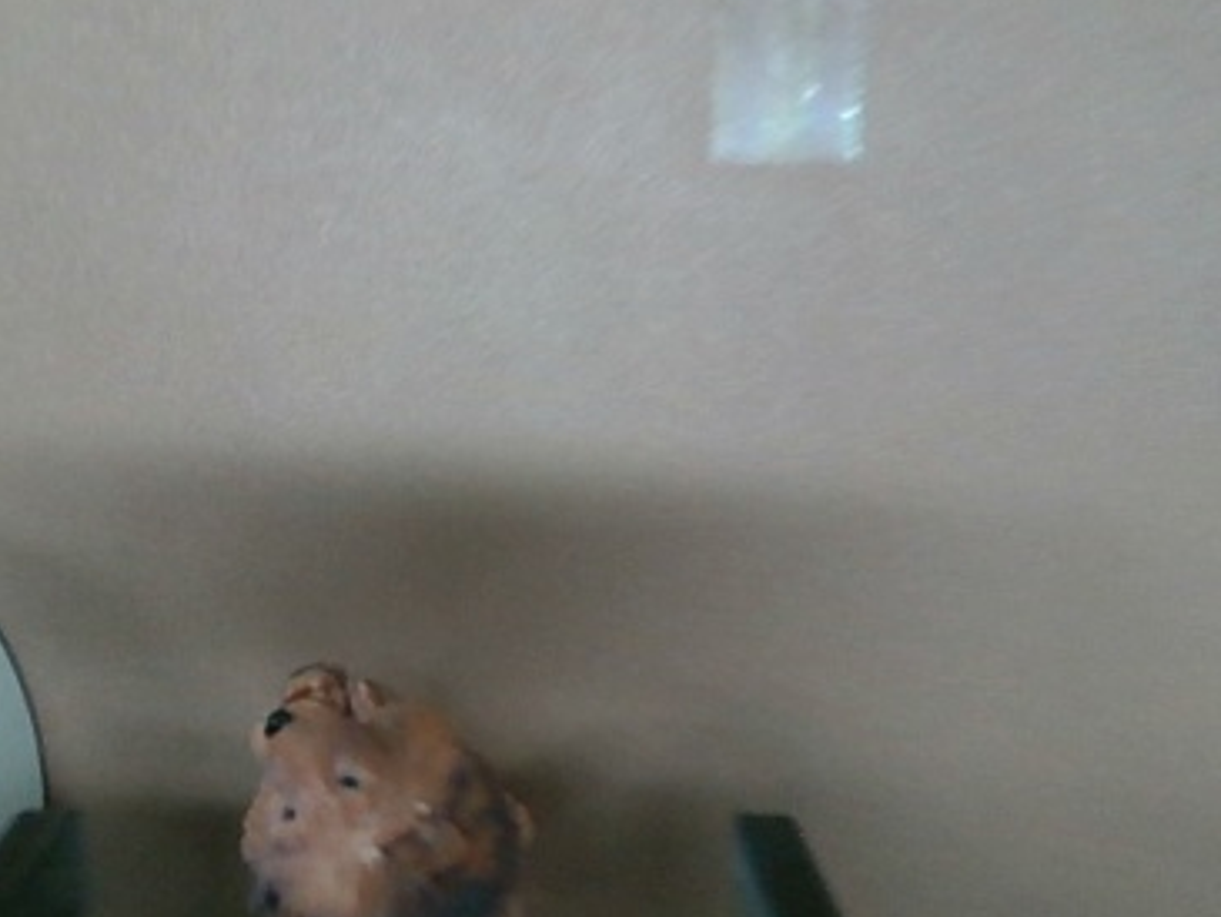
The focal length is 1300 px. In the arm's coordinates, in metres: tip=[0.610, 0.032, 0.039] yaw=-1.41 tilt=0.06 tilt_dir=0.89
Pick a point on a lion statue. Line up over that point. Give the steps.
Lion statue: pixel (386, 891)
Going straight down, the gripper lands at: (407, 859)
Error right in the picture ≈ 0.000 m
Error up in the picture ≈ 0.004 m
Picture right, in the arm's axes = (cos(yaw), sin(yaw)) = (cos(-1.41), sin(-1.41)) = (0.160, -0.987)
Picture up, in the arm's axes = (-sin(yaw), cos(yaw)) = (0.987, 0.160)
Move = error right · picture right + error up · picture up = 0.000 · (0.160, -0.987) + 0.004 · (0.987, 0.160) = (0.004, 0.001) m
New position = tip + move = (0.610, 0.032) + (0.004, 0.001) = (0.614, 0.033) m
Length of the move = √(0.004² + 0.001²) = 0.004 m
Already lined up (within 0.02 m)? 0.004 < 0.02, so yes
